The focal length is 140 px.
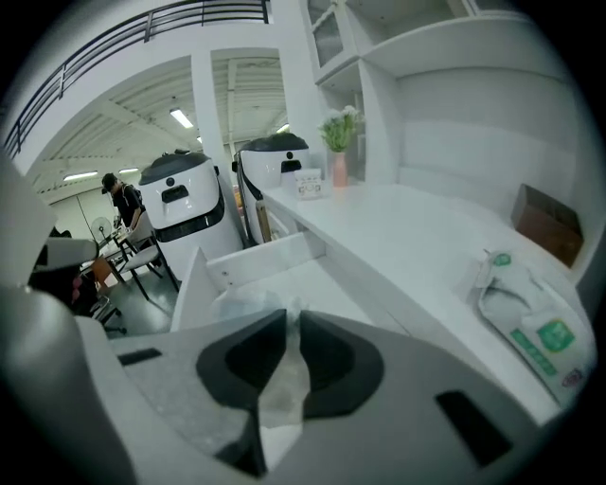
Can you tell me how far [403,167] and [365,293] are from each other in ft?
2.050

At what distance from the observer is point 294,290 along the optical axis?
0.957 feet

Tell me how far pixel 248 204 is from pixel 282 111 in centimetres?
401.3

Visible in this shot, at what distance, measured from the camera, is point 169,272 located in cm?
100.6

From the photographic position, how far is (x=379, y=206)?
1.001 ft

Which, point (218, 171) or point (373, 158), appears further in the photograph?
point (218, 171)

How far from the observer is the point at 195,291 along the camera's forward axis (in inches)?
7.75

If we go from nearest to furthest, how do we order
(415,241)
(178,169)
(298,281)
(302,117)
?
1. (415,241)
2. (298,281)
3. (178,169)
4. (302,117)

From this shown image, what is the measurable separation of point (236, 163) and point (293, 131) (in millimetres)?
727

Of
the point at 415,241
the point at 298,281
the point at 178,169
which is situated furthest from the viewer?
the point at 178,169

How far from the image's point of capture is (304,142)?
964mm

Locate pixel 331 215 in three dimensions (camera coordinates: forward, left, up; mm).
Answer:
(285, -71, 55)

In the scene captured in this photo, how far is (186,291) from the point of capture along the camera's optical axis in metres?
0.171

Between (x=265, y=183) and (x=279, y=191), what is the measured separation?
455mm

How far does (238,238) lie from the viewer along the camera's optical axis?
3.643ft

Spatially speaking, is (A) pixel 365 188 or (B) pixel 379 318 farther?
(A) pixel 365 188

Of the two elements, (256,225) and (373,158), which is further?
(256,225)

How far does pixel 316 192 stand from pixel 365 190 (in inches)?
7.63

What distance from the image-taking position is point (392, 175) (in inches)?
21.19

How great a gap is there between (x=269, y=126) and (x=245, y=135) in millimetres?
761

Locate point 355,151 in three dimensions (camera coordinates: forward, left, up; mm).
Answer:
(481, -227, 357)

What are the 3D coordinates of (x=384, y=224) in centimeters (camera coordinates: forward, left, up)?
(23.0, -15.5, 3.3)

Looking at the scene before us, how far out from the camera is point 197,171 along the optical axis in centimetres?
71.4
